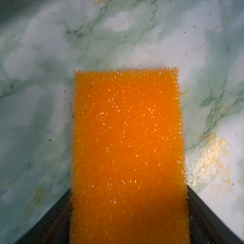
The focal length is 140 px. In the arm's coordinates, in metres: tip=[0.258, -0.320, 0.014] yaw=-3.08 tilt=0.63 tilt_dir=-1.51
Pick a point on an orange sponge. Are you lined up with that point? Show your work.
Orange sponge: at (128, 147)
Spot straight below the gripper: (127, 192)
Error right in the image ≈ 0.001 m
Error up in the image ≈ 0.029 m
Image right, in the arm's axes = (cos(yaw), sin(yaw)) = (cos(-3.08), sin(-3.08)) = (-0.998, -0.062)
Image up, in the arm's axes = (-sin(yaw), cos(yaw)) = (0.062, -0.998)
Move = error right × image right + error up × image up = 0.001 × (-0.998, -0.062) + 0.029 × (0.062, -0.998) = (0.001, -0.029) m
Goal = tip + move = (0.258, -0.320) + (0.001, -0.029) = (0.259, -0.349) m
Length of the move = √(0.001² + (-0.029)²) = 0.029 m
Lined up (within 0.02 m)? 0.029 ≥ 0.02, so no
